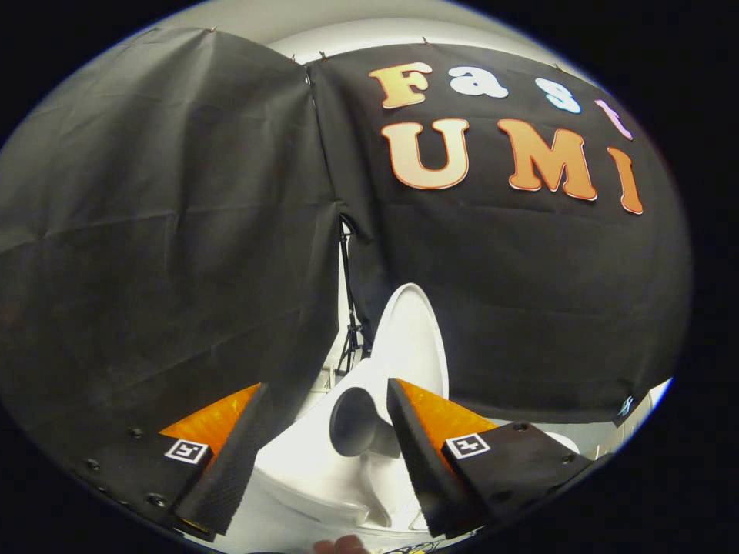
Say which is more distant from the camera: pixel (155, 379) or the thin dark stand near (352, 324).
The thin dark stand near (352, 324).
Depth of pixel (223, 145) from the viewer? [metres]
0.580 m.
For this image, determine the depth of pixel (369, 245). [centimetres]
122.3 cm.
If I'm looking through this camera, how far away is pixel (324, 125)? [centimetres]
105.0 cm.
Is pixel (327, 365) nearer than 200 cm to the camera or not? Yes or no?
Yes.
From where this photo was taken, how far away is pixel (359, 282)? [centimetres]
128.9 cm.
